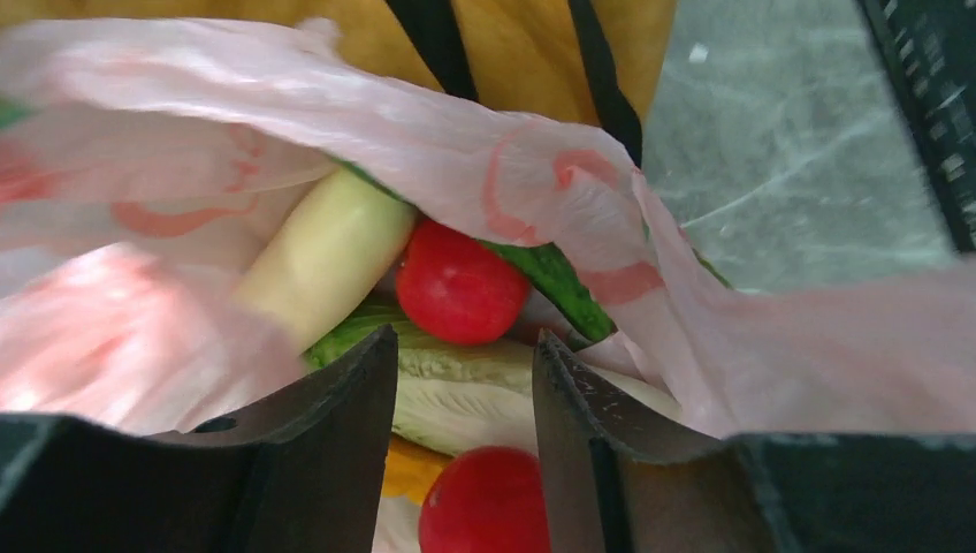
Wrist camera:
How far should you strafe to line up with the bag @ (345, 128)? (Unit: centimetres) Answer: Looks like 3.2 cm to the left.
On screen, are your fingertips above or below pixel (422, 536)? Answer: In the picture, the fingertips are above pixel (422, 536).
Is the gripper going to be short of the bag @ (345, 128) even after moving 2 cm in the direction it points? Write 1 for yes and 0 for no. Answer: 1
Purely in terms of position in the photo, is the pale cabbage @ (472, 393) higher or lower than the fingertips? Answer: The pale cabbage @ (472, 393) is lower in the photo.
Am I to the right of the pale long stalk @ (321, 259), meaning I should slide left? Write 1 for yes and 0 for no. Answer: 1
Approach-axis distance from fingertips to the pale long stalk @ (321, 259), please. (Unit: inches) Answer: Roughly 3.9 in.
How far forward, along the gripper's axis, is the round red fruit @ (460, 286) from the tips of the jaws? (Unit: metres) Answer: 0.087 m from the fingertips.
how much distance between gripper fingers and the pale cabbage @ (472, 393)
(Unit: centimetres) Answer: Around 14.0 cm, I'd say.
